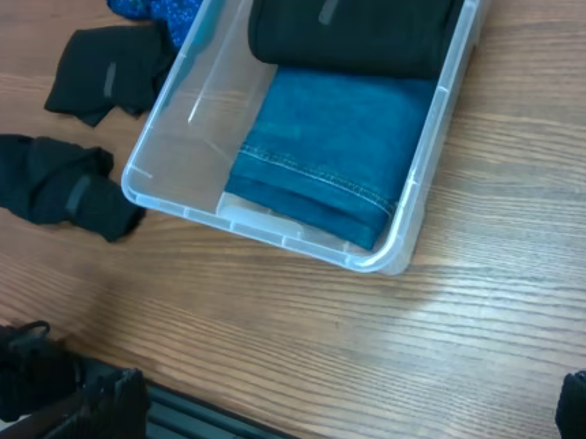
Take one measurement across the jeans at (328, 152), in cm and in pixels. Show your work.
Actual size ~ 15.8 cm
Edges: (300, 220), (360, 77)
Size in pixels = sqrt((360 - 300)**2 + (220 - 77)**2) = 155 px
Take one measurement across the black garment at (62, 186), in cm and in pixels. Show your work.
Actual size ~ 10.4 cm
Edges: (54, 222), (72, 145)
Size in pixels = sqrt((72 - 54)**2 + (222 - 145)**2) = 79 px
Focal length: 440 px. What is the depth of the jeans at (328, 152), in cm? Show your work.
Distance from the camera = focal length * actual size / size in pixels = 440 * 15.8 / 155 = 44.9 cm
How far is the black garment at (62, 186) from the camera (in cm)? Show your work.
Distance from the camera = focal length * actual size / size in pixels = 440 * 10.4 / 79 = 57.9 cm
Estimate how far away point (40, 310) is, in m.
0.577
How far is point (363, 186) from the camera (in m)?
0.423
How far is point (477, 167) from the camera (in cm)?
45.7
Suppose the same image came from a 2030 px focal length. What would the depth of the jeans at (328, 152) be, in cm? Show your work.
Distance from the camera = focal length * actual size / size in pixels = 2030 * 15.8 / 155 = 206.9 cm
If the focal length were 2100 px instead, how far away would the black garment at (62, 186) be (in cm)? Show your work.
Distance from the camera = focal length * actual size / size in pixels = 2100 * 10.4 / 79 = 276.5 cm
